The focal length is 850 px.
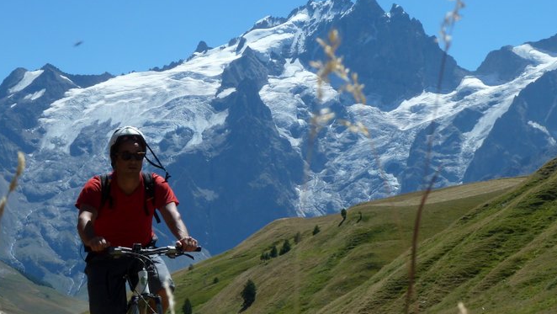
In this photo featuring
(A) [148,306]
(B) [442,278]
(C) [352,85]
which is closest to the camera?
(C) [352,85]

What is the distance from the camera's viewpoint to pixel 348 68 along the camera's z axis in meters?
3.26

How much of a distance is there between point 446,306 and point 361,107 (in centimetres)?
5211

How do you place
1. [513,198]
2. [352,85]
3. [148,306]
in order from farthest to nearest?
[513,198] → [148,306] → [352,85]

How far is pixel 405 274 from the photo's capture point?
196 feet

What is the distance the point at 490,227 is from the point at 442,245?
4.45m

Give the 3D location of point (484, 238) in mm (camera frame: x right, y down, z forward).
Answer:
(15009, 5955, 62140)

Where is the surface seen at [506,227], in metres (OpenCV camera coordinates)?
(16.67, 5.16, 62.15)

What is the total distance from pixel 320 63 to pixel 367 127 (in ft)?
1.31

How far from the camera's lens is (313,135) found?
3.09 m

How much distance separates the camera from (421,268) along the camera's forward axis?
6329cm

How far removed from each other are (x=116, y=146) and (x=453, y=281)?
5107 cm

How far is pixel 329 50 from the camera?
115 inches

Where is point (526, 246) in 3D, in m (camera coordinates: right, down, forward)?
(16.76, 6.03, 57.62)

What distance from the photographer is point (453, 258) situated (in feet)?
201

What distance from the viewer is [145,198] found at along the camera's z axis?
9.51 meters

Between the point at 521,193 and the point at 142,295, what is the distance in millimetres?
66189

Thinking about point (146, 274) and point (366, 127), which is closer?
point (366, 127)

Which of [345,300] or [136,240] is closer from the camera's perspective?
[136,240]

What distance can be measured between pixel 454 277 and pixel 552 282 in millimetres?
11484

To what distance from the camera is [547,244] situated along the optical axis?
5506 centimetres

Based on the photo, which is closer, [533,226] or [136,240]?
[136,240]

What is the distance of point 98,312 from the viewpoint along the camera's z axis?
29.9 ft
